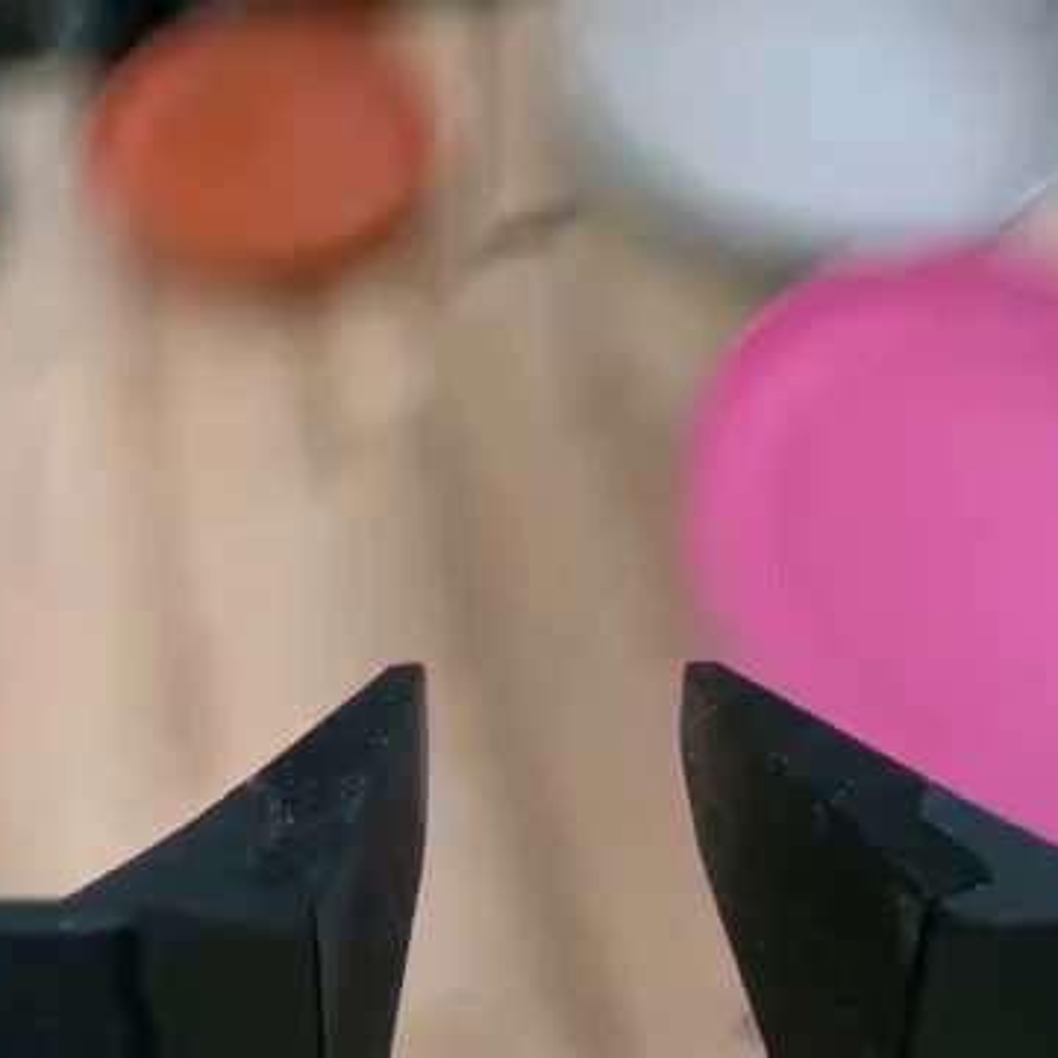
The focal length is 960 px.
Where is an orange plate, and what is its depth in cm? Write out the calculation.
Location: (263, 121)
Edges: (89, 146), (427, 146)
Apparent span = 427 - 89 = 338 px
Actual span ≈ 19.4 cm
Depth = focal length × actual span / apparent span = 960 × 19.4 / 338 = 55.1 cm
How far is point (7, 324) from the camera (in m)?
0.508
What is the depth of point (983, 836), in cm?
6.6
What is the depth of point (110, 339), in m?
0.504
